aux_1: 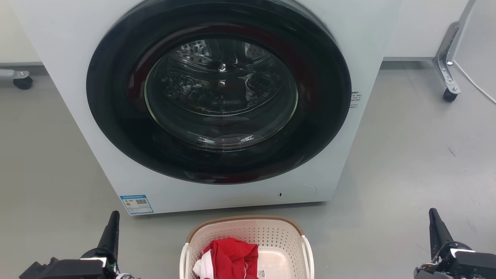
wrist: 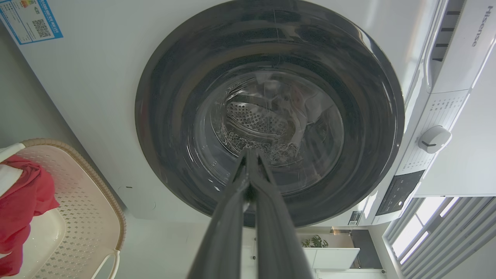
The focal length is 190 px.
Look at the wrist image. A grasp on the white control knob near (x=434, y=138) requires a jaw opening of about 4.6 cm.
